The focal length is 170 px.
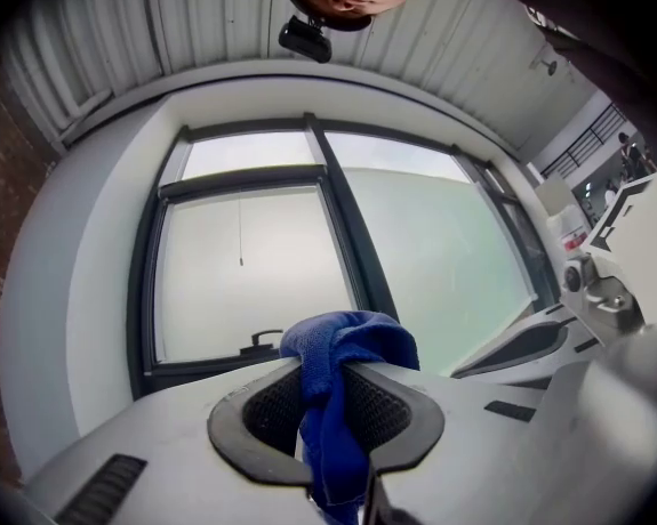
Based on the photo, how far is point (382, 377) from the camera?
69 millimetres

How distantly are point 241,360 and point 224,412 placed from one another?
1.687 feet

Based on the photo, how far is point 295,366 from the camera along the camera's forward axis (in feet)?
0.265

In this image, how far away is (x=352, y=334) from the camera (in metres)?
0.095

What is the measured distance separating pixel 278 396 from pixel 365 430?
50 mm

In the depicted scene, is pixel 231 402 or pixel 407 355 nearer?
pixel 231 402

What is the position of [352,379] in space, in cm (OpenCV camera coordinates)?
(1.3, 6.1, 7.9)

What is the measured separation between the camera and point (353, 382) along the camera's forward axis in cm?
7.8

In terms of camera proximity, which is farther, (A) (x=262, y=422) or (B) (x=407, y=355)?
(B) (x=407, y=355)

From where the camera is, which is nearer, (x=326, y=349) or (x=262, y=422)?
(x=262, y=422)

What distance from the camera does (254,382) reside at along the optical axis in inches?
2.39

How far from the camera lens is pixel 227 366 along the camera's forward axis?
1.351 ft

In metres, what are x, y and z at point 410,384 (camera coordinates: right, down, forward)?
(0.036, 0.051, 0.060)

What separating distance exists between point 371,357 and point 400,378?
2.6cm

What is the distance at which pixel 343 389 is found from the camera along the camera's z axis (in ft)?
0.273

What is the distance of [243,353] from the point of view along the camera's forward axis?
455mm

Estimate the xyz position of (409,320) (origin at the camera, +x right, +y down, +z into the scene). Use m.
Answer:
(0.333, 0.232, 0.652)

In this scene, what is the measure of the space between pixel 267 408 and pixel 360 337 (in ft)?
0.203

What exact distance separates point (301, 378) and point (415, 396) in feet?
0.192

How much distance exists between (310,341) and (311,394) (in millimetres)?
29

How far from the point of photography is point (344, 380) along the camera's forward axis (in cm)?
8.5
